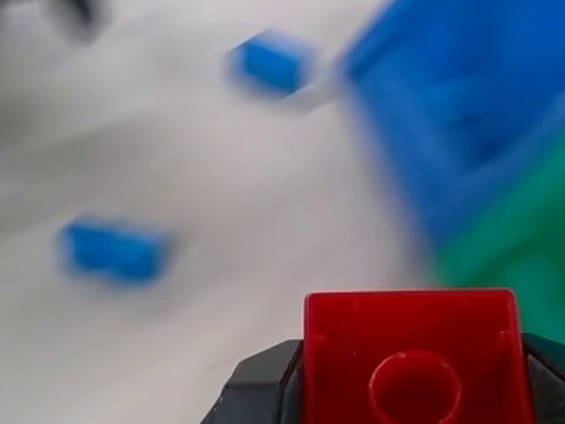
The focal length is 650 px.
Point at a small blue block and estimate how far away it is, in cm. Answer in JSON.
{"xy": [129, 254], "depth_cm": 21.6}
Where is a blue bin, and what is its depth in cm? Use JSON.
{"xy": [504, 43], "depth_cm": 27.4}
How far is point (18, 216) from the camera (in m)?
0.242
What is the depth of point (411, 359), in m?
0.088
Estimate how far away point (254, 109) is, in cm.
30.1
